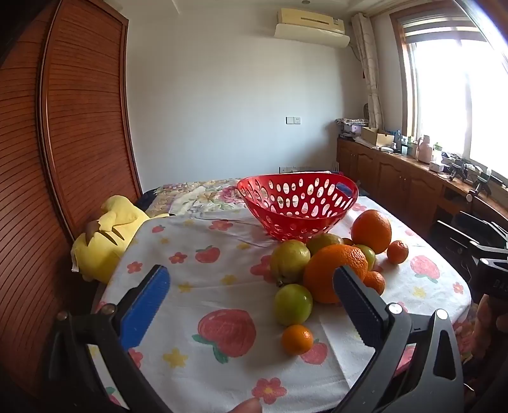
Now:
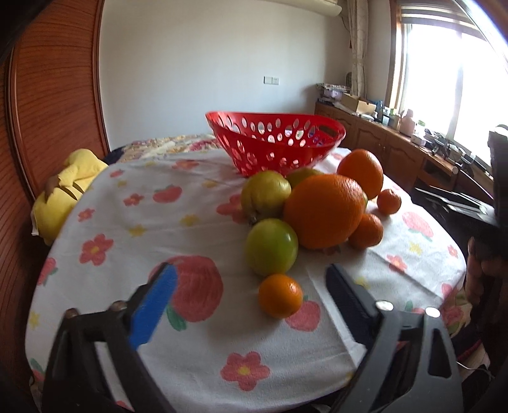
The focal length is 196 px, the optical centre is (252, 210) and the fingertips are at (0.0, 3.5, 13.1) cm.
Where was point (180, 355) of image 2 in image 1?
[222, 380]
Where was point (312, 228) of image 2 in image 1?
[323, 290]
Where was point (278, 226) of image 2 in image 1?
[297, 291]
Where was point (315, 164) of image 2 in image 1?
[333, 226]
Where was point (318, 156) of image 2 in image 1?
[335, 220]
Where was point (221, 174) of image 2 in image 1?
[253, 235]
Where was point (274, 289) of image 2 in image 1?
[292, 335]
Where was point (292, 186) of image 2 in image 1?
[311, 253]
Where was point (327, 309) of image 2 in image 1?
[333, 348]
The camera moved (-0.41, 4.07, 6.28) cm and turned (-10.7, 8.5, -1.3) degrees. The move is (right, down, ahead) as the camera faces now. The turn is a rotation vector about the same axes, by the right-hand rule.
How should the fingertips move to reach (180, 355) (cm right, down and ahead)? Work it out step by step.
In image 1: (222, 380)
Lens distortion: too large to triangulate
Depth ≈ 11.5 cm
Right of the camera ≈ -5.7 cm
Down from the camera ≈ 11.5 cm
From the fingertips = (right, down, depth) − fingertips = (-5.7, 11.5, 11.5) − (0.0, 3.5, 13.1) = (-5.7, 8.0, -1.6) cm
Between the fingers? no
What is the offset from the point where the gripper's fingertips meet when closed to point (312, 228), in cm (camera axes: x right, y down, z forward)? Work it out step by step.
In image 1: (323, 290)
Lens distortion: too large to triangulate
Depth ≈ 18.0 cm
Right of the camera ≈ 5.7 cm
Down from the camera ≈ 1.7 cm
From the fingertips = (right, down, depth) − fingertips = (5.7, 1.7, 18.0) − (0.0, 3.5, 13.1) = (5.7, -1.8, 4.9) cm
Between the fingers? no
